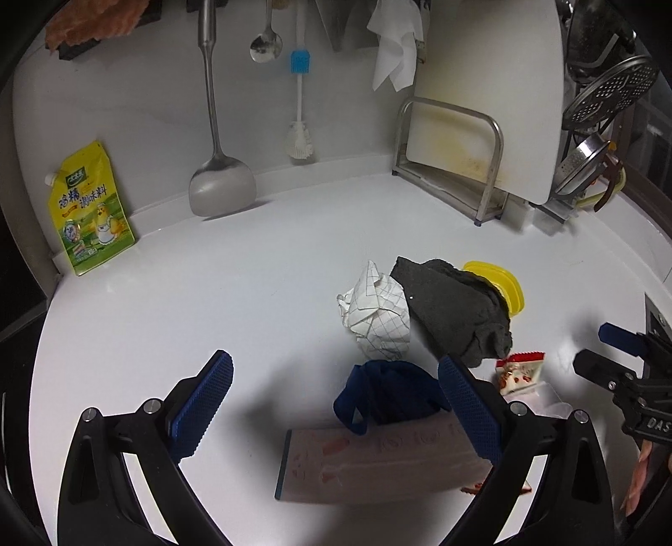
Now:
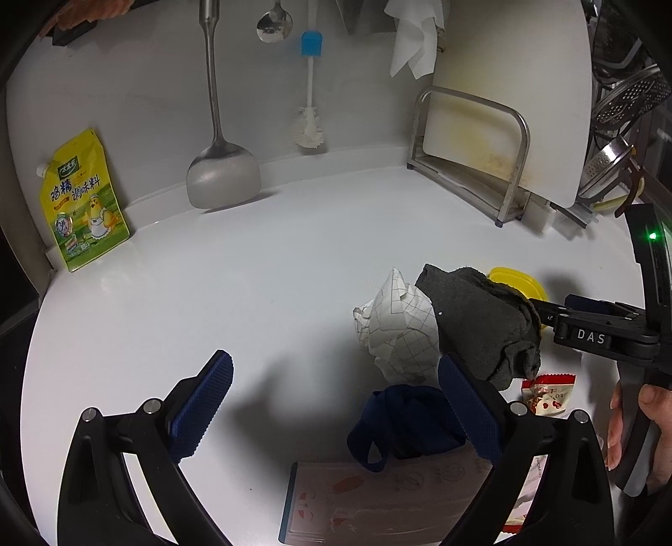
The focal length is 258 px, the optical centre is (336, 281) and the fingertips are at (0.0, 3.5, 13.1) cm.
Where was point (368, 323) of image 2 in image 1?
[350, 307]
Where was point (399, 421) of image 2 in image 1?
[378, 388]
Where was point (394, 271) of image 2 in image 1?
[369, 263]
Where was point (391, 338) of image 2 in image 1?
[367, 317]
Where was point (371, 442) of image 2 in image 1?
[354, 408]
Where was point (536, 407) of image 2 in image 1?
[507, 381]
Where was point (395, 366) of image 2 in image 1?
[373, 342]
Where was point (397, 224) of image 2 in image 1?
[380, 226]
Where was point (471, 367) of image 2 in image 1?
[441, 344]
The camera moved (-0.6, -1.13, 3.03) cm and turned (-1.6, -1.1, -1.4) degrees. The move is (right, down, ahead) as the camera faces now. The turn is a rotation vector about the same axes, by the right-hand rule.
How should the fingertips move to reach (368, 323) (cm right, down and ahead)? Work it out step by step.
Same point in image 1: (350, 307)
Lens distortion: small
With the camera's turn undone = (350, 307) rotated by (1.6, 1.1, 1.4) degrees = (354, 300)
Shift in y = 300 - 323 = -23 px
Pixels from centre = 300 - 281 = 19 px
Depth = (focal length * move down - pixels from centre * move ahead) / shift = (258 * (-1.13) - 19 * 3.03) / (-23) = (-291.54 - 57.57) / (-23) = -349.11 / (-23) = 15.2 cm
Right of the camera = (x - centre x) * depth / focal length = (368 - 336) * 15.2 / 258 = 1.9 cm
Down from the camera = (y - centre y) * depth / focal length = (323 - 281) * 15.2 / 258 = 2.5 cm
From the fingertips = (right, down, depth) - fingertips = (1.9, 2.5, 15.2) - (0.0, 3.5, 13.1) = (1.9, -1.0, 2.1) cm
If I closed now, would that point be between the fingertips? no
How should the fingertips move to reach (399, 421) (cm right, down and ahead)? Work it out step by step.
Same point in image 1: (378, 388)
Lens distortion: too large to triangulate
Depth ~ 11.7 cm
Right of the camera ~ 3.3 cm
Down from the camera ~ 7.3 cm
From the fingertips = (right, down, depth) - fingertips = (3.3, 7.3, 11.7) - (0.0, 3.5, 13.1) = (3.3, 3.8, -1.4) cm
If I closed now, would that point be between the fingertips? no
